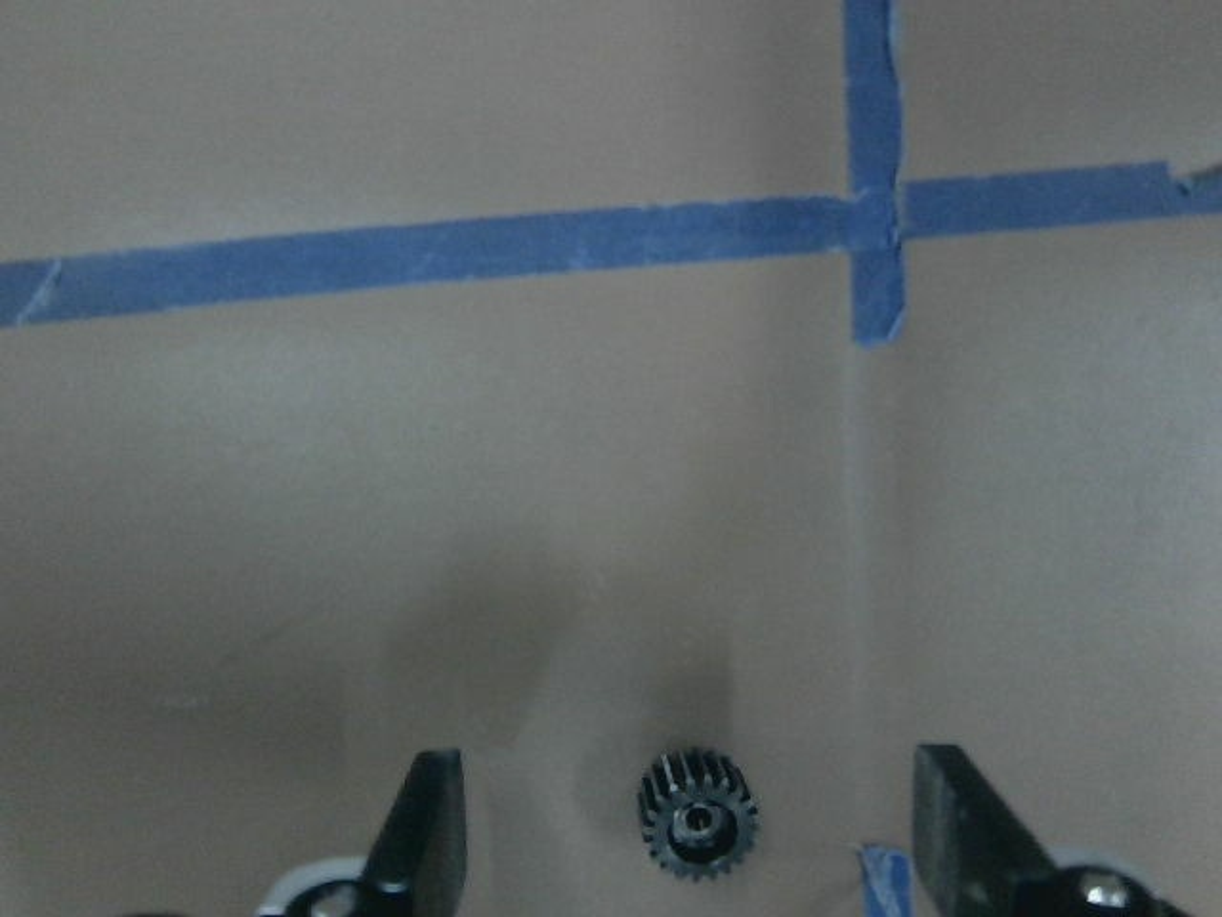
> What's the minimum gripper opening that fits around the gear seen at (x=697, y=807), in millimetres?
22
> How far away does the gear seen at (x=697, y=807) sit from the point where this was shot, in millimetres?
168
